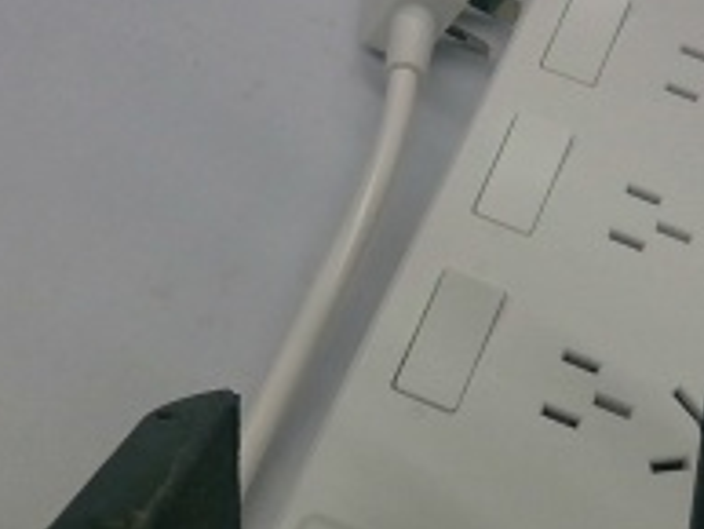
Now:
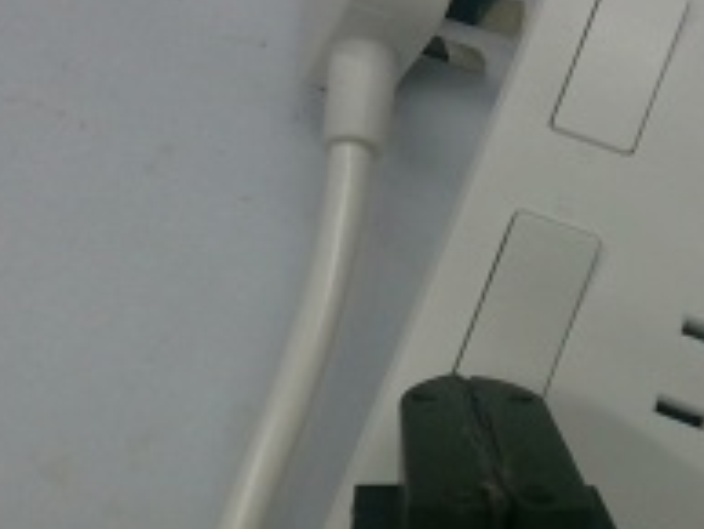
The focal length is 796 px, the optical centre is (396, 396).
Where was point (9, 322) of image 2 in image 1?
[132, 188]
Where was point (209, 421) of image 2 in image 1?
[283, 263]
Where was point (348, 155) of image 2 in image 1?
[403, 76]
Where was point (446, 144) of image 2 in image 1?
[461, 96]
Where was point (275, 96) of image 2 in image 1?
[339, 56]
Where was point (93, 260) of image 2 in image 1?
[199, 151]
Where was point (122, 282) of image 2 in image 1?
[221, 167]
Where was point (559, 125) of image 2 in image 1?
[546, 66]
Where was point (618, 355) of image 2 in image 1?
[584, 203]
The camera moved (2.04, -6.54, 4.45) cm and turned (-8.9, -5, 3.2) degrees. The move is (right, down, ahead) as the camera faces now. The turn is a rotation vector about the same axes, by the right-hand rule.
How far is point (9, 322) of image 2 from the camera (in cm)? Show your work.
Match in image 1: (132, 188)
Lens distortion: small
With the camera's turn undone = (132, 188) rotated by (8.9, 5, -3.2) degrees = (181, 71)
Parallax in y = 71 − 322 = -251 px
Pixels from centre = 71 − 396 = -325 px
Depth = (focal length × move down − pixels from centre × move ahead) / parallax = (796 × (-6.54) − (-325) × 4.45) / (-251) = (-5205.84 − (-1446.25)) / (-251) = -3759.59 / (-251) = 15.0 cm
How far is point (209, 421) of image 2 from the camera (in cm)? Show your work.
Match in image 1: (283, 263)
Lens distortion: small
With the camera's turn undone = (283, 263) rotated by (8.9, 5, -3.2) degrees = (339, 138)
Parallax in y = 138 − 421 = -283 px
Pixels from centre = 138 − 396 = -258 px
Depth = (focal length × move down − pixels from centre × move ahead) / parallax = (796 × (-6.54) − (-258) × 4.45) / (-283) = (-5205.84 − (-1148.1)) / (-283) = -4057.74 / (-283) = 14.3 cm
